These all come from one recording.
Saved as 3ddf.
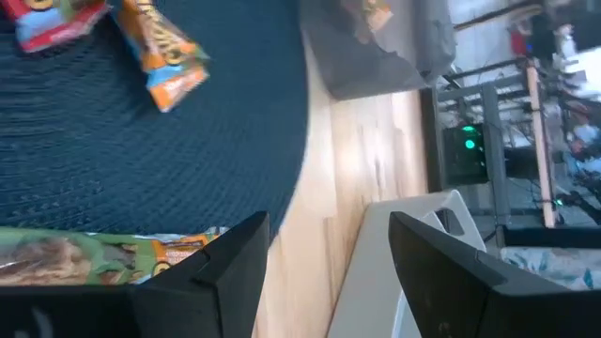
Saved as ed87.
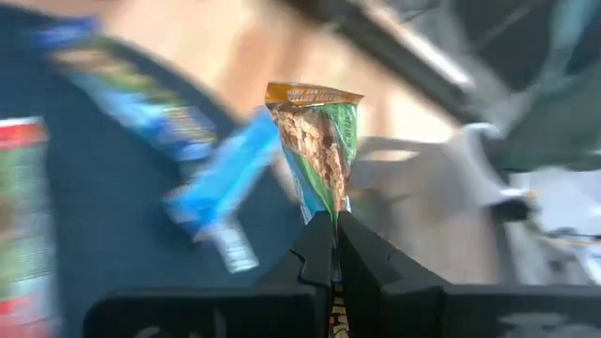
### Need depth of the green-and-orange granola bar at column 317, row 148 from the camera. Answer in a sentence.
The estimated depth of the green-and-orange granola bar at column 317, row 148 from the camera is 4.5 inches.

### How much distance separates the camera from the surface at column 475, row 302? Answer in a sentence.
The range from the camera to the surface at column 475, row 302 is 1.4 inches.

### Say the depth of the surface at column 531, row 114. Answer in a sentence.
The image puts the surface at column 531, row 114 at a depth of 11.1 inches.

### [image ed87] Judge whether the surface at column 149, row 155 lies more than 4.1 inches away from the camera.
Yes

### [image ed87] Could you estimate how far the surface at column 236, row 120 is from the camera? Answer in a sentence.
The depth of the surface at column 236, row 120 is 10.2 inches.

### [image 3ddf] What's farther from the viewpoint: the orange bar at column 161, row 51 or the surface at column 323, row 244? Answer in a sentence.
Out of the orange bar at column 161, row 51 and the surface at column 323, row 244, the one further from the camera is the surface at column 323, row 244.

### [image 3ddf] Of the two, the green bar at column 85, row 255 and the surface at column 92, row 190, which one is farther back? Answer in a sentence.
In terms of distance to the camera, between the green bar at column 85, row 255 and the surface at column 92, row 190 the larger belongs to the surface at column 92, row 190.

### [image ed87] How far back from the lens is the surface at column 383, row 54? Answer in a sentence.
The distance from the camera to the surface at column 383, row 54 is 17.4 inches.

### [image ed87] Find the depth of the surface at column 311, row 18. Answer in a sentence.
The distance between the lens and the surface at column 311, row 18 is 15.6 inches.

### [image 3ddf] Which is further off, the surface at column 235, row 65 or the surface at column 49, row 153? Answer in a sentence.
Of the surface at column 235, row 65 and the surface at column 49, row 153, the one farther from the camera is the surface at column 235, row 65.

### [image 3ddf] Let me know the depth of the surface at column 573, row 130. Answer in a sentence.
Looking through the camera, the surface at column 573, row 130 is about 101.4 inches away.

